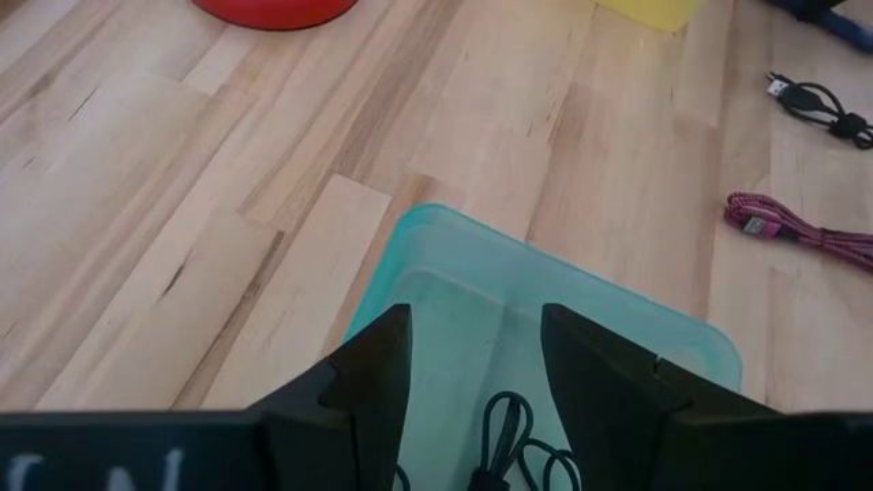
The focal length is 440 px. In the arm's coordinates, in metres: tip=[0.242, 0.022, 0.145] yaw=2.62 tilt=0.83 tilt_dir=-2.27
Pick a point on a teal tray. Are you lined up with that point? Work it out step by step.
Teal tray: pixel (599, 300)
Going straight down, the gripper lands at: (406, 407)
Error right in the picture ≈ 0.096 m
Error up in the picture ≈ 0.051 m
Picture right, in the arm's axes = (cos(yaw), sin(yaw)) = (cos(2.62), sin(2.62)) = (-0.867, 0.498)
Picture up, in the arm's axes = (-sin(yaw), cos(yaw)) = (-0.498, -0.867)
Move = error right · picture right + error up · picture up = 0.096 · (-0.867, 0.498) + 0.051 · (-0.498, -0.867) = (-0.109, 0.004) m
New position = tip + move = (0.242, 0.022) + (-0.109, 0.004) = (0.133, 0.026) m
Length of the move = √((-0.109)² + 0.004²) = 0.109 m
Lined up (within 0.02 m)? 0.109 ≥ 0.02, so no
